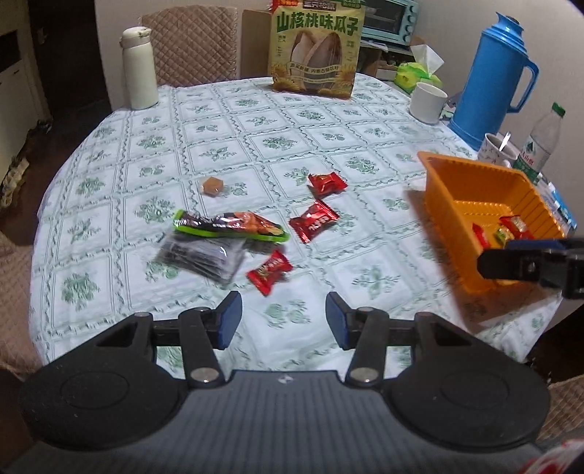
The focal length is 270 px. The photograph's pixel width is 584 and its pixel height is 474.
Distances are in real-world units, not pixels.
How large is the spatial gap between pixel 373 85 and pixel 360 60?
2.227 ft

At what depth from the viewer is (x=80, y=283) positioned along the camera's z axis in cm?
23.0

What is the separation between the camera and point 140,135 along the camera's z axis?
0.42 metres

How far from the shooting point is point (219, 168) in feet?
1.19

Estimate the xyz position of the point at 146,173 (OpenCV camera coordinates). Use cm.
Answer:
(-20.0, -8.3, 35.2)

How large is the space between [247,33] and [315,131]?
39.21 inches

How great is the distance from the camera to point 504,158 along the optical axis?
15.41 inches

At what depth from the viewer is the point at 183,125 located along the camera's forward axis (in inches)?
17.44

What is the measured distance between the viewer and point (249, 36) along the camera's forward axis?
3.409ft

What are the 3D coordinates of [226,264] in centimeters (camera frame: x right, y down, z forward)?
(-5.3, 3.1, 24.7)

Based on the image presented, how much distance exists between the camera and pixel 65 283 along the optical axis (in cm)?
22.7

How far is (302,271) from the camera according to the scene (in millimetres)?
270

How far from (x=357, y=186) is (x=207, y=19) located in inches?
42.18

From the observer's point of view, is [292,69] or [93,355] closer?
[93,355]

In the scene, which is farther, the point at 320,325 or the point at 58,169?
the point at 58,169

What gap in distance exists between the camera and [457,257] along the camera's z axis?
0.28 meters

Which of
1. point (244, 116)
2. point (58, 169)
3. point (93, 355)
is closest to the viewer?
point (93, 355)

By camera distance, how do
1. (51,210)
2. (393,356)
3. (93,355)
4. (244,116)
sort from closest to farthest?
(93,355) < (393,356) < (51,210) < (244,116)

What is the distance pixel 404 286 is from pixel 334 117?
373 mm

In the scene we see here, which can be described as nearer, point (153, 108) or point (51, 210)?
point (51, 210)

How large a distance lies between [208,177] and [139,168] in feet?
0.39

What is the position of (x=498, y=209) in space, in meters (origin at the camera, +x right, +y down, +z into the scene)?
(0.380, -0.037, 0.372)

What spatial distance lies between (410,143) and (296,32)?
32.7cm
